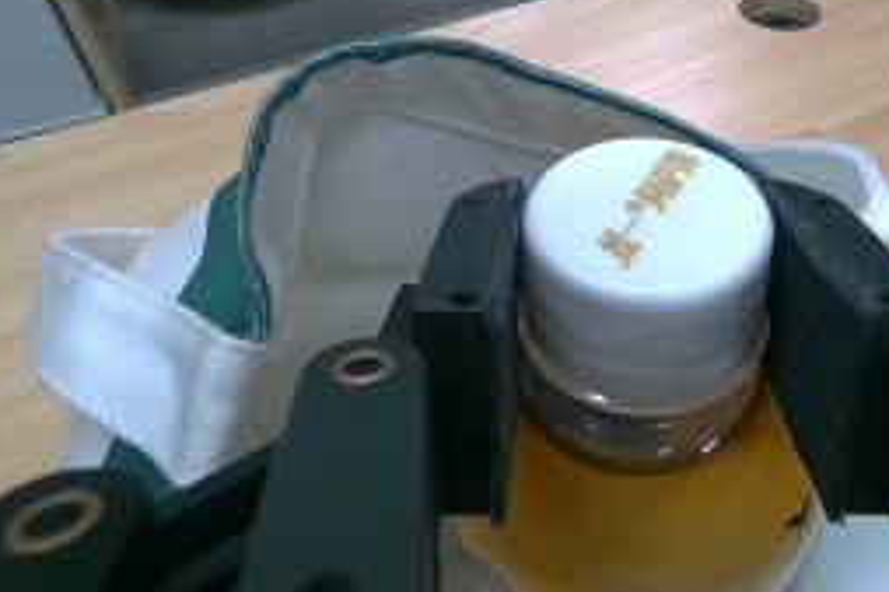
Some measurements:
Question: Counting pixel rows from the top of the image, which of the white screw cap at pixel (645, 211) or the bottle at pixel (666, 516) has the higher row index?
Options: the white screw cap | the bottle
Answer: the bottle

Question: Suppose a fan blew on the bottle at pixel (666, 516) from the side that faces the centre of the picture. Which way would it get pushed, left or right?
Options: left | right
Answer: right

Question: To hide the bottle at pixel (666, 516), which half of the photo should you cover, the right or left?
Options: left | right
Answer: right

